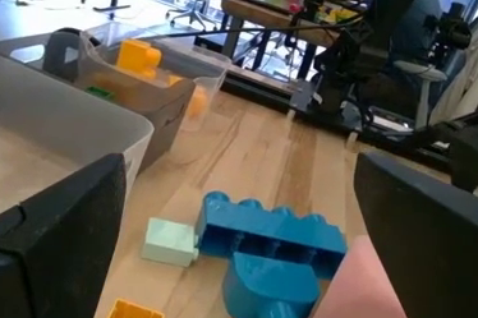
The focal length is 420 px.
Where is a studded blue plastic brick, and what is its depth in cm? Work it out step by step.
Location: (271, 290)
Edges: (222, 286), (314, 301)
Size in the image = √((314 − 222)² + (301 − 286)²) = 93 px
True size ≈ 6.6 cm
Depth = focal length × true size ÷ size in the image = 420 × 6.6 ÷ 93 = 29.8 cm
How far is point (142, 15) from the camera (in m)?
4.602
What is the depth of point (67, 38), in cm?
53.8
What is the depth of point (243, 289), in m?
0.286
